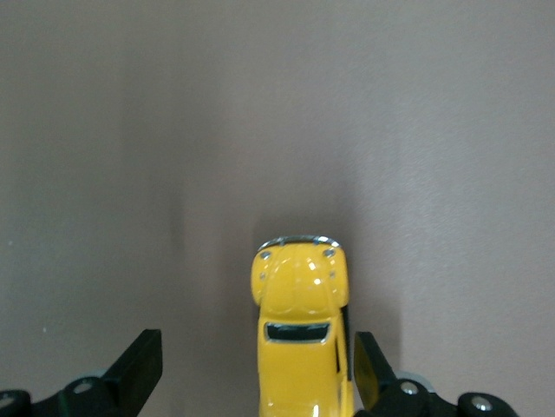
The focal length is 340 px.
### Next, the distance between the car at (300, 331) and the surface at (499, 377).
roughly 10 cm

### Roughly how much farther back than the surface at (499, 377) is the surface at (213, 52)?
The gap is 3 cm.

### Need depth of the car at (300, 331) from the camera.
Looks like 15 cm.

